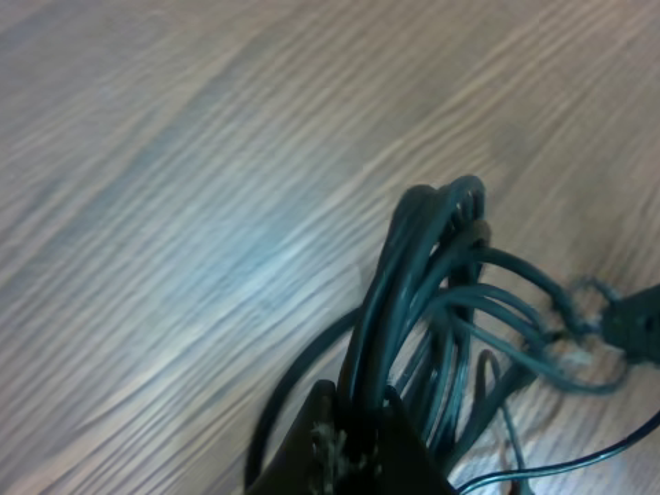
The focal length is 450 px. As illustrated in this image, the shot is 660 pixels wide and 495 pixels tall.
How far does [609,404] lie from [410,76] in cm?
26.9

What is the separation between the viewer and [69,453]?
0.807ft

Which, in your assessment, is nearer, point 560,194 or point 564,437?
point 564,437

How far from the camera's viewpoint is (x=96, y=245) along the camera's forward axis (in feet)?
0.89

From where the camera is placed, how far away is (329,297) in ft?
0.92

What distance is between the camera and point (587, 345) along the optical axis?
29.4 centimetres

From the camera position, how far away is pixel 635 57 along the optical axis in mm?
354

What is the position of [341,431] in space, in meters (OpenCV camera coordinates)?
(0.002, 0.035, 0.085)

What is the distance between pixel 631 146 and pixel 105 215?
1.252 ft

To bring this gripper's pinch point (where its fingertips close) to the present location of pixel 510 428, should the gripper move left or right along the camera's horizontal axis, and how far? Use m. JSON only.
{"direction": "right", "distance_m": 0.109}

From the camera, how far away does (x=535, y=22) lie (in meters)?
0.35

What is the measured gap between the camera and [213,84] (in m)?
0.30

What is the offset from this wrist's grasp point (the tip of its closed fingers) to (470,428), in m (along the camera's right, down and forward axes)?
(0.082, 0.079, 0.177)

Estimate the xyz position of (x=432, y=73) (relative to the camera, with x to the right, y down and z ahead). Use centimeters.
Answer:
(7.6, -12.8, 32.5)

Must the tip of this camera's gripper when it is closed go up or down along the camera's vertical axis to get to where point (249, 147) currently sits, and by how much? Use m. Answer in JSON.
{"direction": "up", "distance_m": 0.099}

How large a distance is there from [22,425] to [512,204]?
1.062 feet

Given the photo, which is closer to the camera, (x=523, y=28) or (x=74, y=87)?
(x=74, y=87)

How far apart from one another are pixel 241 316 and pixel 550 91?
0.28 meters

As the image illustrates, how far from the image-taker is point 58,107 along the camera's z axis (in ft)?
0.94

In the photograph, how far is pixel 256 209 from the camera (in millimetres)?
287

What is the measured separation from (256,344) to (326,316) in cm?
4.5

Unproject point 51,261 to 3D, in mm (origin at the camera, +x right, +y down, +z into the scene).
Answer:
(-158, 8, 266)

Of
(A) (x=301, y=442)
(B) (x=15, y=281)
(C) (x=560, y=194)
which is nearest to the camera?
(A) (x=301, y=442)

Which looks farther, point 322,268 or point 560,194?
point 560,194

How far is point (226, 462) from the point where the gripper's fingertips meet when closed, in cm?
19.1

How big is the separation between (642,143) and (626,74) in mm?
61

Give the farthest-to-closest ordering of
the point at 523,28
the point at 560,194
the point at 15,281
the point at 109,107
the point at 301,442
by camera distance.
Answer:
the point at 523,28
the point at 560,194
the point at 109,107
the point at 15,281
the point at 301,442
